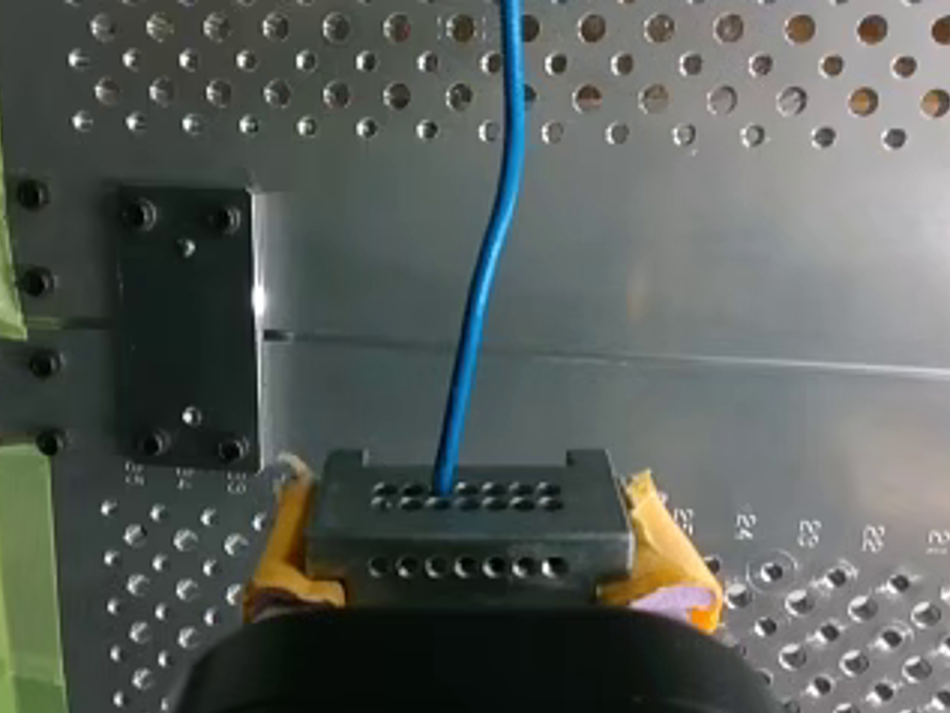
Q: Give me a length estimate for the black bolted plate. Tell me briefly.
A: close to 9.9 centimetres
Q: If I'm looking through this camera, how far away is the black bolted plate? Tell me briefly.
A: It's roughly 31.5 centimetres from the lens.
